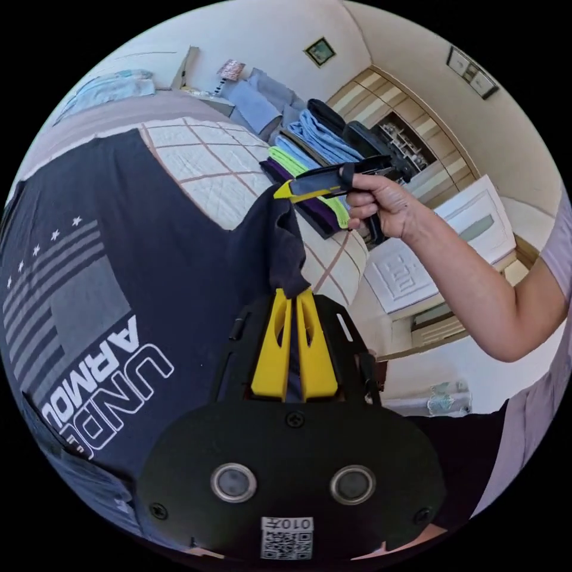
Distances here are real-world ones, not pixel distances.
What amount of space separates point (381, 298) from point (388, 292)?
10.7 cm

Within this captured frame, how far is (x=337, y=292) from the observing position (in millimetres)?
402

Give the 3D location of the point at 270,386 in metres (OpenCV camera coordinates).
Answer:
(-0.007, 0.039, 0.063)

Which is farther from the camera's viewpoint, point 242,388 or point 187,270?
point 187,270

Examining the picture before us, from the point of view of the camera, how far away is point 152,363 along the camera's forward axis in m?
0.14

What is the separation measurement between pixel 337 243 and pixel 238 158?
0.41m

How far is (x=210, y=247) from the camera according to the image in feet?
0.77

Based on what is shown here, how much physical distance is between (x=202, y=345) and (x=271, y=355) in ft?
0.47

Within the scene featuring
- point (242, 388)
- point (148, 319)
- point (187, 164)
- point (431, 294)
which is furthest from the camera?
point (431, 294)

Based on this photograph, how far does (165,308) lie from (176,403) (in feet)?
0.36

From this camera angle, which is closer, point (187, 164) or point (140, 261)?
point (140, 261)

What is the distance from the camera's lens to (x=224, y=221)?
0.28m

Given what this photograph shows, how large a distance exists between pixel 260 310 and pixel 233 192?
334mm

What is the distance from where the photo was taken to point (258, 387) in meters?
0.06

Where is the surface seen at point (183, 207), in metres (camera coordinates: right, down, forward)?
(-0.178, -0.145, 0.231)

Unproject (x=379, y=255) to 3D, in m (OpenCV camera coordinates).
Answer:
(0.986, -0.387, 1.618)

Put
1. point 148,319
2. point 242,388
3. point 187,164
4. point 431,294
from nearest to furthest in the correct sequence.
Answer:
point 242,388 < point 148,319 < point 187,164 < point 431,294

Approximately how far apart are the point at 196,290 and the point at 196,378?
0.354 feet

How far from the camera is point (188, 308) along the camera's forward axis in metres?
0.18

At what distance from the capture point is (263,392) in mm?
61

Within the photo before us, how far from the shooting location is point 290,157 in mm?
384

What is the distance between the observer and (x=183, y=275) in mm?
195

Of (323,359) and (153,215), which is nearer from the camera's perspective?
(323,359)
